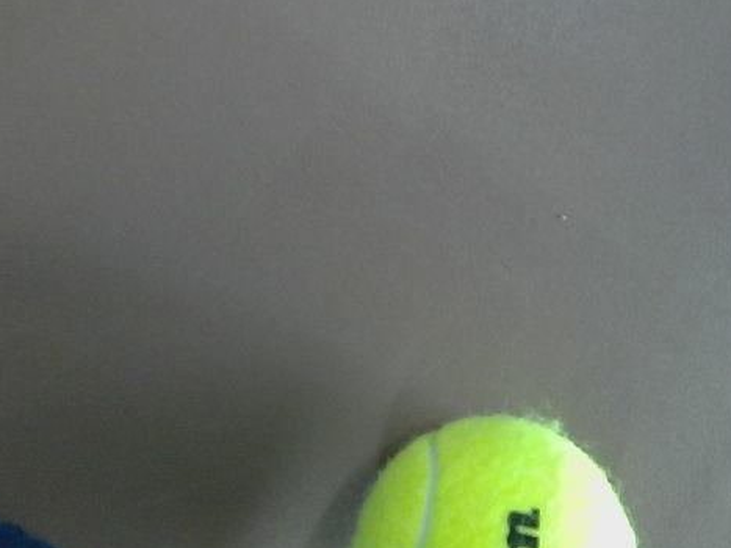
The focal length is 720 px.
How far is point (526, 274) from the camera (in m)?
0.21
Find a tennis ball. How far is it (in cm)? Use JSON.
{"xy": [496, 497], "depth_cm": 15.7}
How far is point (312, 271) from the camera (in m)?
0.20
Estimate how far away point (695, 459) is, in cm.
21.8
